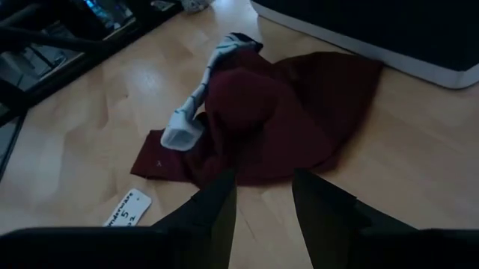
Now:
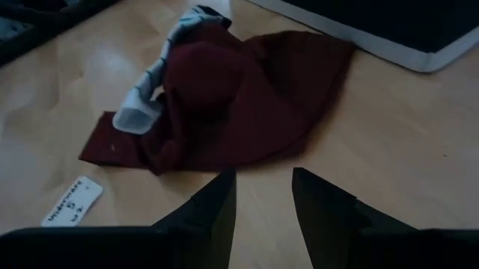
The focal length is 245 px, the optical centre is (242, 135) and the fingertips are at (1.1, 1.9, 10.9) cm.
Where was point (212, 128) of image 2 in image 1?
[250, 145]
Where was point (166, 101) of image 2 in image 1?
[208, 123]
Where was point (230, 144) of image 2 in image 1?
[267, 160]
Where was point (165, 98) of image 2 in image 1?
[207, 119]
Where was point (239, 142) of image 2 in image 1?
[276, 158]
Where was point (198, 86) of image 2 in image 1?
[237, 108]
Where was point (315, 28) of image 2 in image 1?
[342, 47]
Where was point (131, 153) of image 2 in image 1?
[176, 168]
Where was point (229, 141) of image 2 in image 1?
[266, 157]
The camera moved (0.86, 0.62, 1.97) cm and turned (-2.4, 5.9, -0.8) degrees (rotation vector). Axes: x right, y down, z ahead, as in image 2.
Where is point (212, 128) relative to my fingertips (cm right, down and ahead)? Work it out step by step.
Same point in image 1: (250, 145)
Lens distortion: small, but the point shifts too little to triangulate reliably
Depth by eye ≈ 20.5 cm
Right of the camera = (x − centre x) × depth / focal length = (212 − 242) × 20.5 / 245 = -2.5 cm
Down from the camera = (y − centre y) × depth / focal length = (128 − 135) × 20.5 / 245 = -0.6 cm
From the fingertips = (right, down, depth) − fingertips = (-2.5, -0.6, 20.5) − (1.1, 1.9, 10.9) = (-3.6, -2.5, 9.6) cm
Between the fingers? no
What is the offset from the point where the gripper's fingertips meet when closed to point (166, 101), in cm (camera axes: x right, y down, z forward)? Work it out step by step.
Same point in image 1: (208, 123)
Lens distortion: small
With the camera's turn undone = (208, 123) rotated by (2.4, -5.9, 0.8) degrees = (182, 112)
Shift in x = 182 − 166 = 16 px
Pixels from centre = 182 − 242 = -60 px
Depth = (focal length × move right − pixels from centre × move ahead) / shift = (245 × 0.86 − (-60) × 1.97) / 16 = (210.7 − (-118.2)) / 16 = 328.9 / 16 = 20.6 cm
Right of the camera = (x − centre x) × depth / focal length = (166 − 242) × 20.6 / 245 = -6.4 cm
Down from the camera = (y − centre y) × depth / focal length = (101 − 135) × 20.6 / 245 = -2.9 cm
From the fingertips = (right, down, depth) − fingertips = (-6.4, -2.9, 20.6) − (1.1, 1.9, 10.9) = (-7.5, -4.8, 9.7) cm
Between the fingers? no
